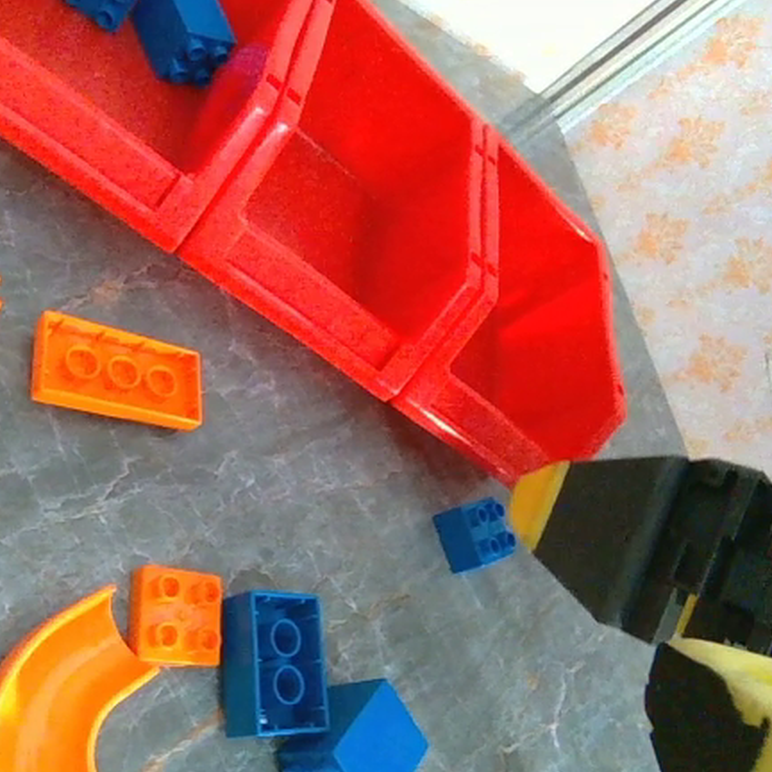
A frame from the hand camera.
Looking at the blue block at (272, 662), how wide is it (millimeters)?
38 mm
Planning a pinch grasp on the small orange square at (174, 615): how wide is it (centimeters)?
3.3 cm
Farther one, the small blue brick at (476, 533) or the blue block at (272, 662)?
the small blue brick
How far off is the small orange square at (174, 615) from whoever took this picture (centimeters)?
24.1 cm
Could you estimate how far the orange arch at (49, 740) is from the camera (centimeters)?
19.6 cm
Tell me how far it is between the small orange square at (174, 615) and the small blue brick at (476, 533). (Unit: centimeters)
17.2 cm
